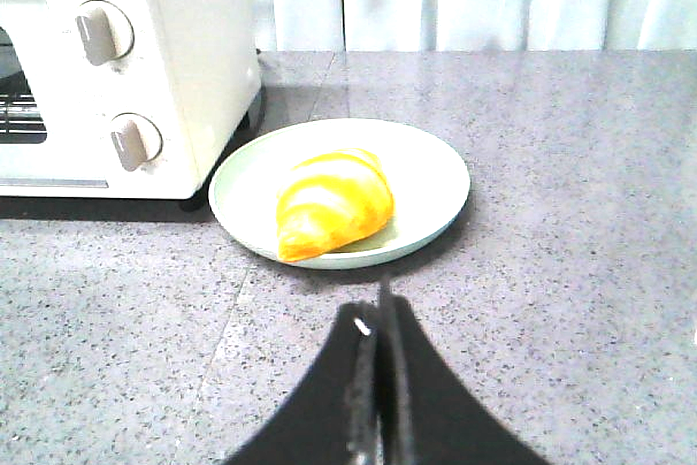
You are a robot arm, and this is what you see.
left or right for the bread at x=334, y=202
left
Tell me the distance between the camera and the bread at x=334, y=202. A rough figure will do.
36 centimeters
